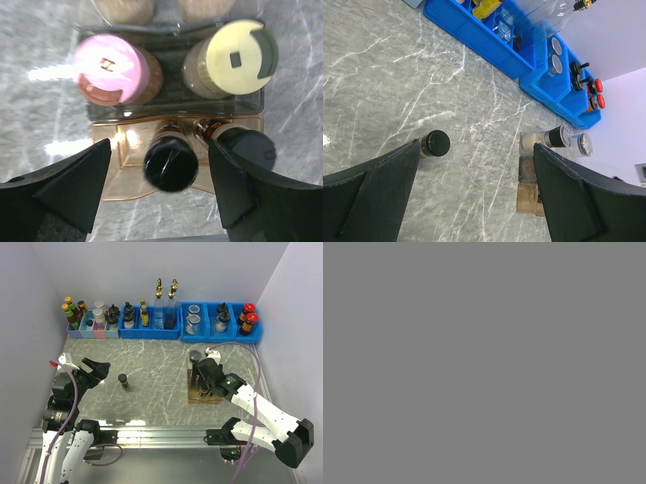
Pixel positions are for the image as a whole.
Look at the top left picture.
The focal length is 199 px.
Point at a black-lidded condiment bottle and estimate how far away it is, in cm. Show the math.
Pixel: (171, 162)
Edges: (145, 156), (196, 156)
Apparent size = 196 - 145 = 51 px
Physical size ~ 3.5 cm
Depth = focal length * physical size / apparent size = 199 * 3.5 / 51 = 13.7 cm
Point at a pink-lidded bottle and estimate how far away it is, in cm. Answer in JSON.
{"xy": [111, 68], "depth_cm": 13.0}
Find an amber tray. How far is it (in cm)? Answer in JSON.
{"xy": [113, 174], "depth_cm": 26.2}
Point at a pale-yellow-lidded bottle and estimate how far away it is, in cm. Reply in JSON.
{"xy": [235, 53], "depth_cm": 12.6}
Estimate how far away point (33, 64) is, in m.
0.24
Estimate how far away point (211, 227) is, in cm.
27.1
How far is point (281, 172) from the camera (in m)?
0.25
